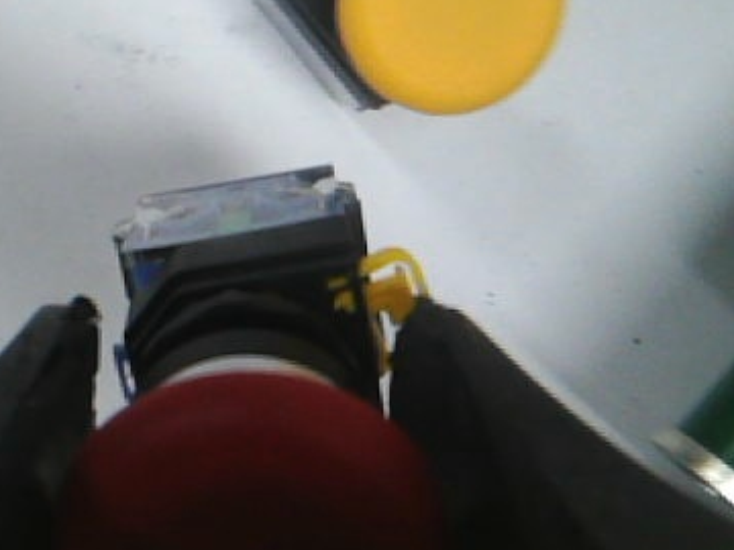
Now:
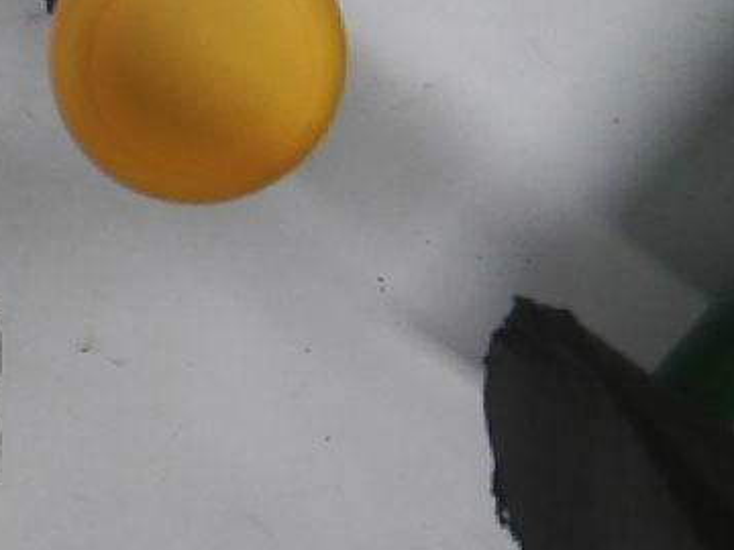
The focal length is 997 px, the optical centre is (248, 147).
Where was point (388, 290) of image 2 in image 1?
[497, 303]
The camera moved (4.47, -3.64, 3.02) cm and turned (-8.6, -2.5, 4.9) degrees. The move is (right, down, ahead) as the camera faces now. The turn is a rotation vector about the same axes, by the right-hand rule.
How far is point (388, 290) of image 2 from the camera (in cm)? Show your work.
In image 1: (497, 303)
Lens distortion: small
Corrected for the turn = (497, 303) rotated by (8.6, 2.5, -4.9) degrees = (547, 130)
Shift in y = 130 − 290 = -160 px
Pixels from centre = 130 − 147 = -17 px
Depth = (focal length × move down − pixels from centre × move ahead) / shift = (997 × (-3.64) − (-17) × 3.02) / (-160) = (-3629.08 − (-51.34)) / (-160) = -3577.74 / (-160) = 22.4 cm
